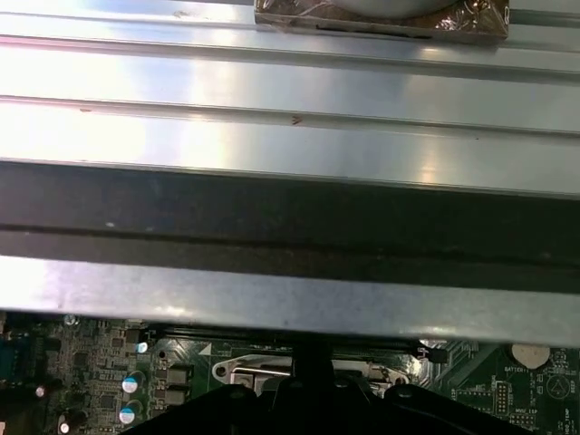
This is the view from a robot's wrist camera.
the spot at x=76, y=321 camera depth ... 0.19 m
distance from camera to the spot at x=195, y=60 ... 0.23 m
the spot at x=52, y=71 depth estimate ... 0.22 m
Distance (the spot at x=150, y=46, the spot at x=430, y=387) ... 0.26 m
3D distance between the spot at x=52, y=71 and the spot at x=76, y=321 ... 0.16 m
